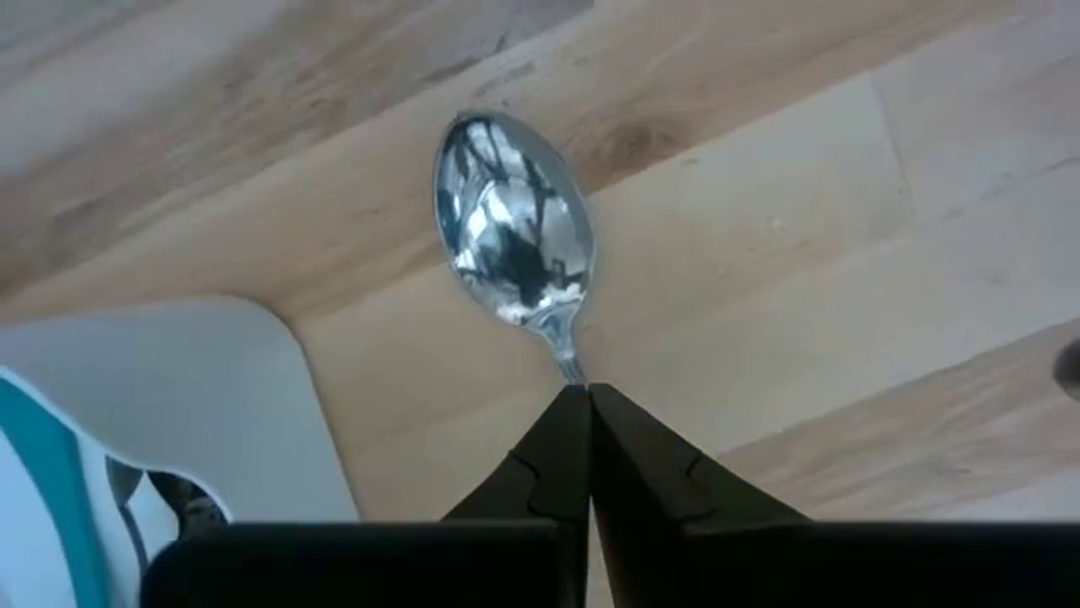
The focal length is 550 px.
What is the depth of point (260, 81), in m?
0.146
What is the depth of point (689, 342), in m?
0.159
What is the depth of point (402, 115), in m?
0.147
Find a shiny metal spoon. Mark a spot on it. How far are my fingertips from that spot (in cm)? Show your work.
Where the fingertips would meet: at (594, 404), depth ≈ 11.0 cm
Shiny metal spoon: at (512, 218), depth ≈ 13.3 cm
Forward = object depth − fingertip depth = 13.3 − 11.0 = 2.3 cm
Right of the fingertips ≈ -1.8 cm
Down from the fingertips ≈ -4.1 cm
Straight-line distance = √(forward² + right² + down²) = √(2.3² + (-1.8)² + (-4.1)²) = 5.0 cm
